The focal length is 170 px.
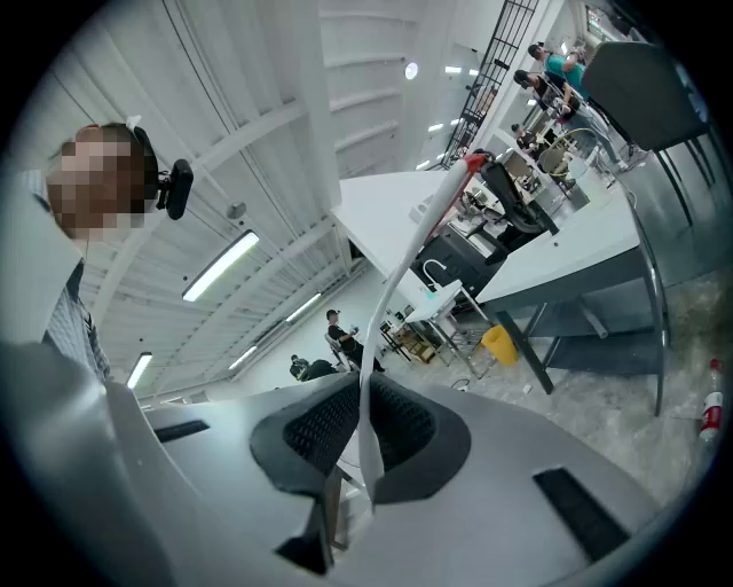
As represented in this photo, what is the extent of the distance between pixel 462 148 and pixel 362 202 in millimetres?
5196

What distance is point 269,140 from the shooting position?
1216mm

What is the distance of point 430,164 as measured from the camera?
6.727 m

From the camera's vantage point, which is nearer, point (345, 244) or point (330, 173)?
point (330, 173)

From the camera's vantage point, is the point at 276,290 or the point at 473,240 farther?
the point at 276,290

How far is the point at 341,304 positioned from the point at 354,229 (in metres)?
2.886

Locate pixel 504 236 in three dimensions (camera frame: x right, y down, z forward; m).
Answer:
(1.128, -0.431, 1.173)

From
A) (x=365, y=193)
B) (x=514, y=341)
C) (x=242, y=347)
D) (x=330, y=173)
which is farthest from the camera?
(x=242, y=347)

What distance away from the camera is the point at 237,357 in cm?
416.6

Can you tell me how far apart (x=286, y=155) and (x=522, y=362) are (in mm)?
2905

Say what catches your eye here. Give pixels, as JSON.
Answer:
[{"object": "thin white squeegee", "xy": [395, 274]}]

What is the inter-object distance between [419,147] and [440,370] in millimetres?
8045

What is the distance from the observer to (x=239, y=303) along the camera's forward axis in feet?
8.532

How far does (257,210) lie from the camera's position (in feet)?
5.858

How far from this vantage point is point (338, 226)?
108.89 inches

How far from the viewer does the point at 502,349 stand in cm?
112.3

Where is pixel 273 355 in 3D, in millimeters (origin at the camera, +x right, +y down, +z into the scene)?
(-2692, 1921, 4481)

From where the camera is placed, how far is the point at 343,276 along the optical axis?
5.017m
